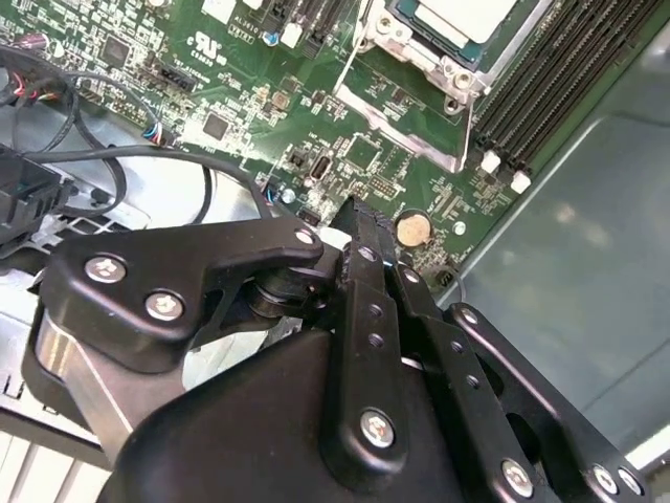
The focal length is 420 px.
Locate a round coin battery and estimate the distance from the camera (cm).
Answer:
[416, 226], 23.9 cm

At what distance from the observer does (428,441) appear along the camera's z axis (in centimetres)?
7.6

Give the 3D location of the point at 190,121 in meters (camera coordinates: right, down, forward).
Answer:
(-0.077, -0.068, 0.221)

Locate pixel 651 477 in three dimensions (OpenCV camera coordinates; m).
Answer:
(0.088, 0.064, 0.114)

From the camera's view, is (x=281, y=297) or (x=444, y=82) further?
(x=444, y=82)

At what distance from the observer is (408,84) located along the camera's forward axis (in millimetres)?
211

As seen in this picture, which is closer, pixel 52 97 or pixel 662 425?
pixel 662 425

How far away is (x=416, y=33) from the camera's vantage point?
197mm

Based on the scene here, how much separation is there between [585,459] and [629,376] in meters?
0.059

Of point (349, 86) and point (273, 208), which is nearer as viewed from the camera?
point (349, 86)

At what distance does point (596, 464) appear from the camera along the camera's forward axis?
8.6 centimetres

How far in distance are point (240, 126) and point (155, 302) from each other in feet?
0.556

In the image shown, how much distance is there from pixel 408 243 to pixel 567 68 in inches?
4.72

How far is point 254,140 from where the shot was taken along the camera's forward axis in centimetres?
22.5

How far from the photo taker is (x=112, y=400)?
0.063m

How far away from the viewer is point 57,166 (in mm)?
246

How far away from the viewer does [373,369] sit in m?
0.077

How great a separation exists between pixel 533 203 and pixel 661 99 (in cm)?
7.0
